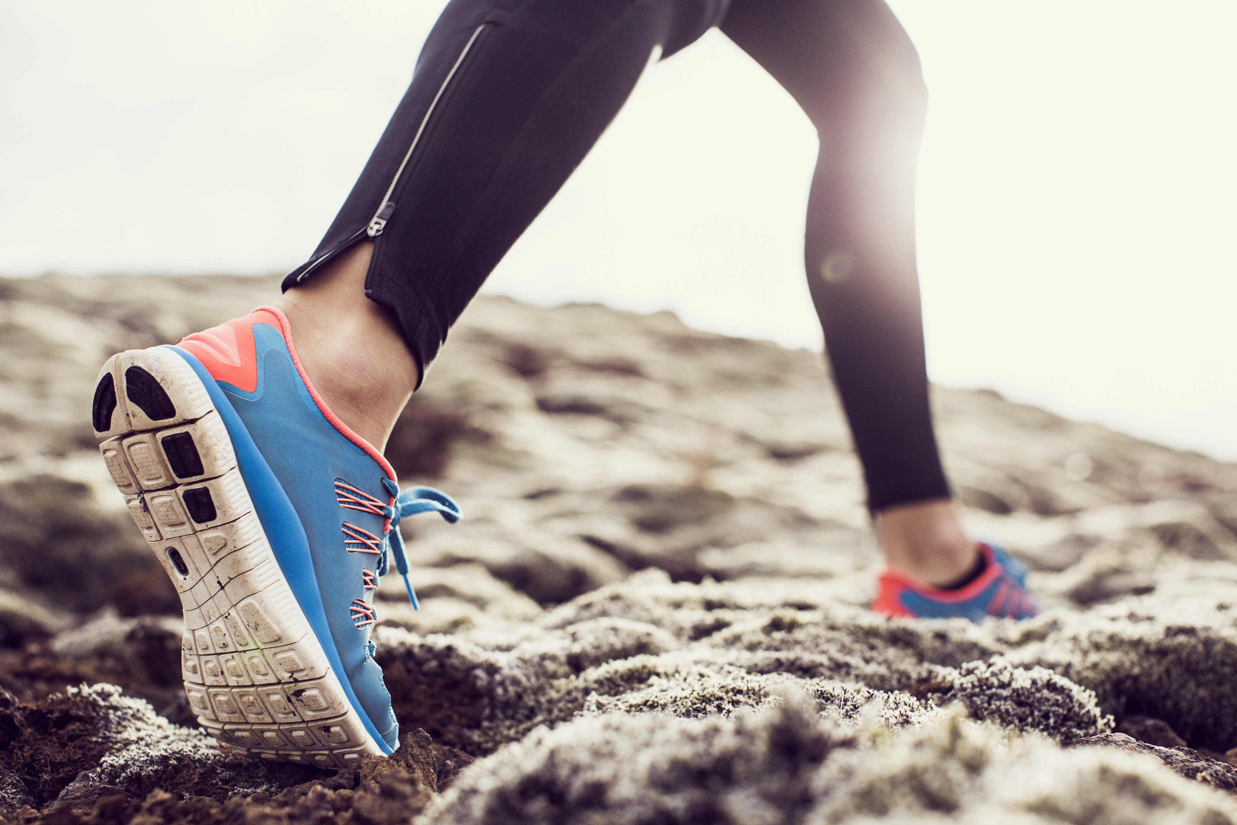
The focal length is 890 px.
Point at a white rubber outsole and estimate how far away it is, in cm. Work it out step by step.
Location: (225, 574)
Edge pixels: (125, 351), (307, 763)
Size in pixels = √((307 − 125)² + (763 − 351)²) = 450 px
Real size ≈ 21.6 cm
Depth = focal length × real size ÷ size in pixels = 890 × 21.6 ÷ 450 = 42.7 cm
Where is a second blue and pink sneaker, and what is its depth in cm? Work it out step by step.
Location: (263, 537)
Edge pixels: (192, 336), (340, 763)
Size in pixels = √((340 − 192)² + (763 − 336)²) = 452 px
Real size ≈ 22.2 cm
Depth = focal length × real size ÷ size in pixels = 890 × 22.2 ÷ 452 = 43.7 cm
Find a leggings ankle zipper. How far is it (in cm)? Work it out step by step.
Location: (398, 172)
Edge pixels: (300, 281), (487, 24)
Size in pixels = √((487 − 300)² + (281 − 24)²) = 318 px
Real size ≈ 16.2 cm
Depth = focal length × real size ÷ size in pixels = 890 × 16.2 ÷ 318 = 45.3 cm
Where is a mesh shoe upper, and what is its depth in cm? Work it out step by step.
Location: (313, 494)
Edge pixels: (243, 319), (395, 746)
Size in pixels = √((395 − 243)² + (746 − 319)²) = 453 px
Real size ≈ 23.1 cm
Depth = focal length × real size ÷ size in pixels = 890 × 23.1 ÷ 453 = 45.4 cm
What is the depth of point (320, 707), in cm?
41.9
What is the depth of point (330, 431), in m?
0.456
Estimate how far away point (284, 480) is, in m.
0.450
